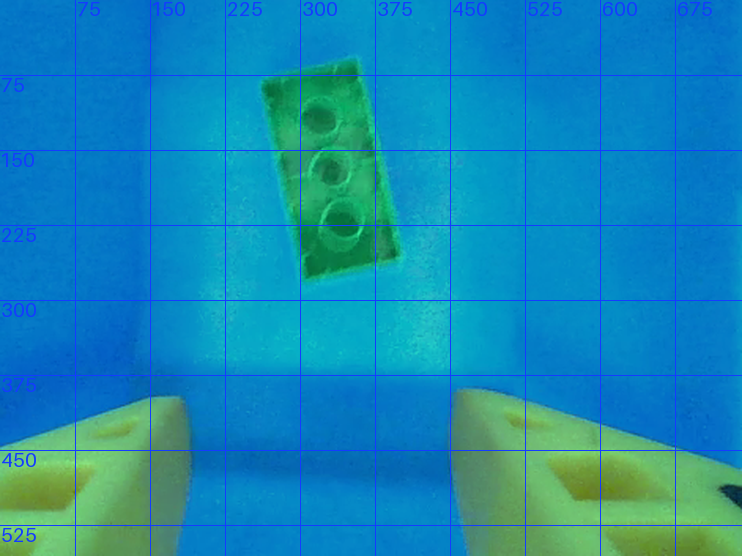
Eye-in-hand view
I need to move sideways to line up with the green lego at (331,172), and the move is 5 mm right.
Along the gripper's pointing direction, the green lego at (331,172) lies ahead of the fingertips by 106 mm.
